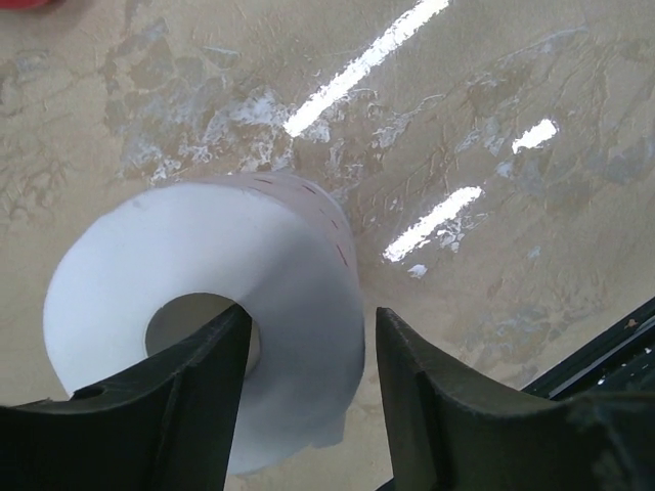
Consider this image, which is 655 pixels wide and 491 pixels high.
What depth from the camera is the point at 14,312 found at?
0.256m

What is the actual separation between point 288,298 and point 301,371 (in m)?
0.026

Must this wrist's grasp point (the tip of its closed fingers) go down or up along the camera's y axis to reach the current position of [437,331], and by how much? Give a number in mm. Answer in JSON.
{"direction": "down", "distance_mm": 28}

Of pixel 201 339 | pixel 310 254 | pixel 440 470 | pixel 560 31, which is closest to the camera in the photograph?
pixel 440 470

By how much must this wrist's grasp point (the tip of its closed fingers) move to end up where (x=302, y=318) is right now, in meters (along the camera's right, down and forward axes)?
(-0.002, -0.002, -0.019)

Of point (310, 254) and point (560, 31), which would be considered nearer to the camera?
point (310, 254)

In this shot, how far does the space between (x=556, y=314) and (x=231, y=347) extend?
0.707 ft

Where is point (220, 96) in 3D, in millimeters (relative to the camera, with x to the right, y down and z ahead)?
(-64, -86, 226)

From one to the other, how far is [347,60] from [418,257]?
120 mm

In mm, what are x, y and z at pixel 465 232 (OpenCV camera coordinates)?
(79, -10, 239)

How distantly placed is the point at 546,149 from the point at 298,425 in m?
0.200

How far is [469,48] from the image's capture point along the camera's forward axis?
8.55 inches

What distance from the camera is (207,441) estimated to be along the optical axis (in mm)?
93

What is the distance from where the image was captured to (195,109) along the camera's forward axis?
22.7 cm

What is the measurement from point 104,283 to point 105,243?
1.4 cm

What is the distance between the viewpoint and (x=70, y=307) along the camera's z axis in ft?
0.433

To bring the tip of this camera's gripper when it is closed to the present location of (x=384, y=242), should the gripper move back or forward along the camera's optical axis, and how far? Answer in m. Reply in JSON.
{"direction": "forward", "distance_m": 0.093}

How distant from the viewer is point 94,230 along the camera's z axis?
0.126 m

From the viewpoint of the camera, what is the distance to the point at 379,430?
26.8 cm

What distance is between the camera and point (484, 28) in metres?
0.215

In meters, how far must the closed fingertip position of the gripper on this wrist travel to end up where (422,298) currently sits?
0.118

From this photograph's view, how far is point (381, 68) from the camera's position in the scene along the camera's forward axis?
0.220 metres

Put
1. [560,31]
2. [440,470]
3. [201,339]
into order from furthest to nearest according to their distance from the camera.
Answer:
1. [560,31]
2. [201,339]
3. [440,470]

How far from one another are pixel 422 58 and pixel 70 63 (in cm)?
19.8

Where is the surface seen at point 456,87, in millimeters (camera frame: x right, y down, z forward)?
(69, -90, 222)

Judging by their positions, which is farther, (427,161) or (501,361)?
(501,361)

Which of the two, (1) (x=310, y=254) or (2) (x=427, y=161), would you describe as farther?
(2) (x=427, y=161)
